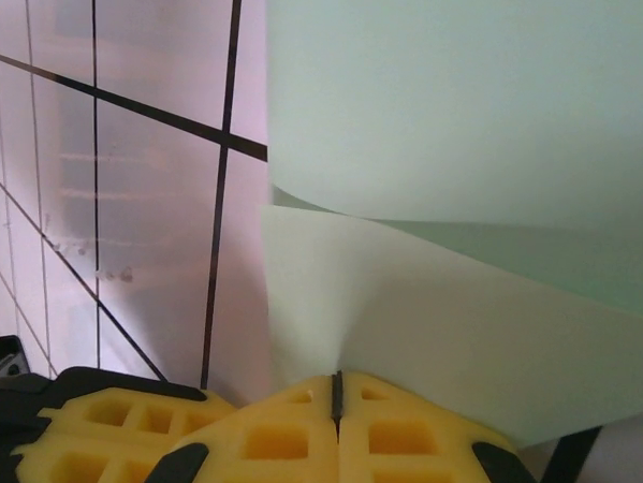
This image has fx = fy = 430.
The distance between the lens and the paper at (x=470, y=130) is seven centimetres.
The distance between the lens and the point at (x=271, y=12) is ten centimetres.
The distance between the lens and the point at (x=34, y=434) is ten centimetres.
The distance between the lens and the point at (x=327, y=41) is nine centimetres.
The distance between the lens and the point at (x=160, y=50) is fourteen centimetres.
